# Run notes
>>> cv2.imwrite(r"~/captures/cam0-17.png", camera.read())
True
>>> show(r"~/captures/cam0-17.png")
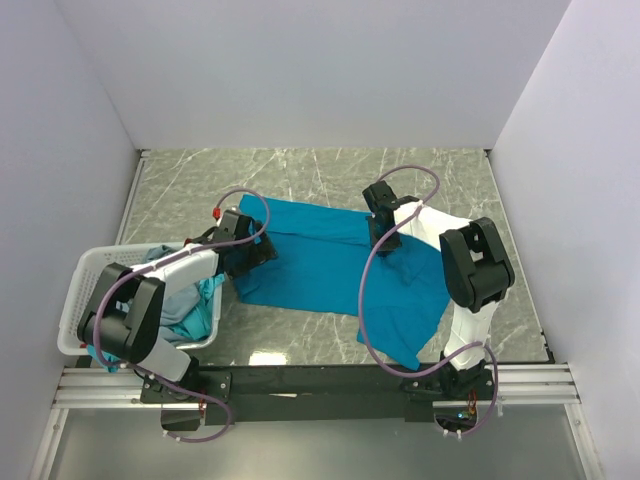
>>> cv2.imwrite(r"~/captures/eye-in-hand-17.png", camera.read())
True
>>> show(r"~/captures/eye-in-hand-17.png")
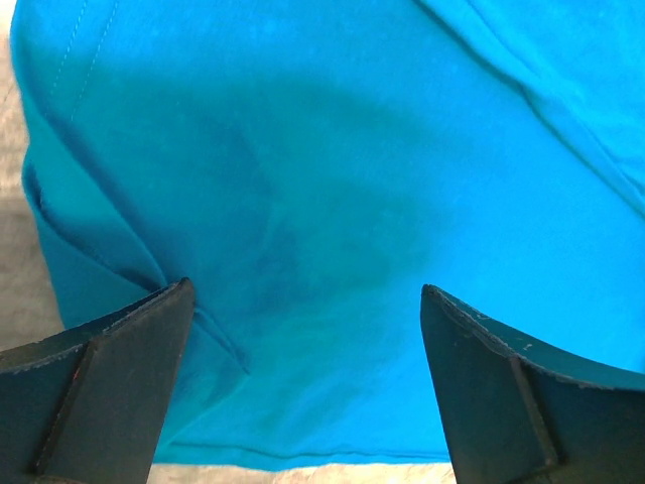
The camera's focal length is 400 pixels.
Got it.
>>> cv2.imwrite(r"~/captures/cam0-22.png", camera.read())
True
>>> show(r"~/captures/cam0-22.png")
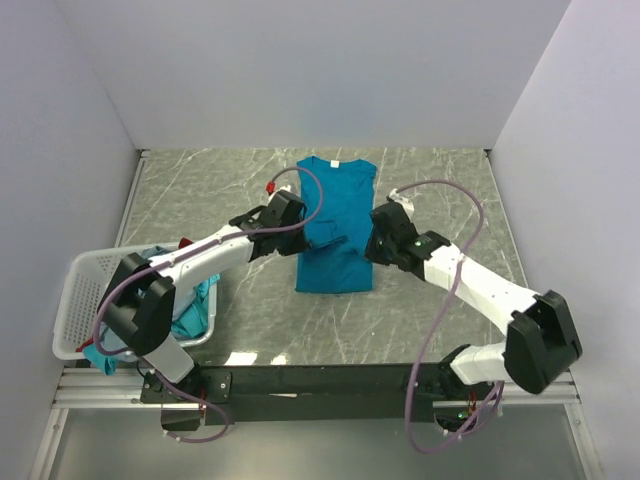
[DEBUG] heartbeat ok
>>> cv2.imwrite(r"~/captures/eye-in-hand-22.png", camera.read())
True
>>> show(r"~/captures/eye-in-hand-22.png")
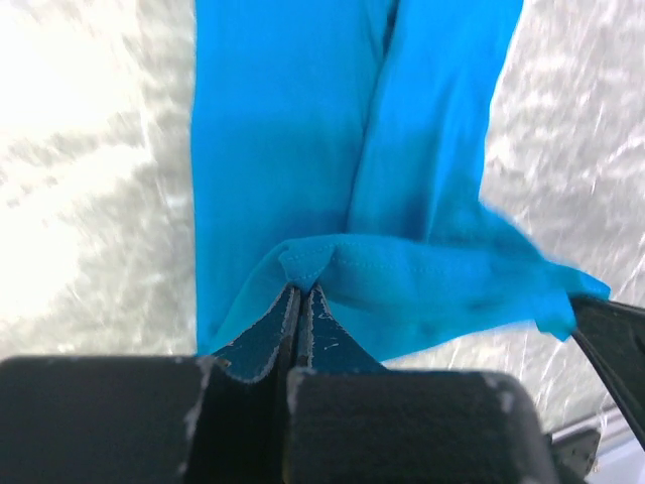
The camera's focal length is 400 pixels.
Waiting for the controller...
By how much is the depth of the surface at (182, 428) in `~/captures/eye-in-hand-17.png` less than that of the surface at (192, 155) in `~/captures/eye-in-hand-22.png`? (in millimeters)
30 millimeters
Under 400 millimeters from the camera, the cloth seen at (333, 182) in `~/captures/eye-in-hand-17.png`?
Yep
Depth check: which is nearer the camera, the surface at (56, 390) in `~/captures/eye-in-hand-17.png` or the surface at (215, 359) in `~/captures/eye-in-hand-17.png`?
The surface at (56, 390) in `~/captures/eye-in-hand-17.png`
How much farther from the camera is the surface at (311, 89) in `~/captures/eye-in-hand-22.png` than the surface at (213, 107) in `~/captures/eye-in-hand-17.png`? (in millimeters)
88 millimeters
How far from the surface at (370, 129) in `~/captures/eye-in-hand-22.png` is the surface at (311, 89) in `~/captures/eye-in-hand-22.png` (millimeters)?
44 millimeters
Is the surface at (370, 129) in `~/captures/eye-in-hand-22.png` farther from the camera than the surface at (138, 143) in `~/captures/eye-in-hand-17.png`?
Yep
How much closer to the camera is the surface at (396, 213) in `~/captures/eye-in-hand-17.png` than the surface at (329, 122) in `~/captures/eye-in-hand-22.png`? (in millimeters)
51 millimeters
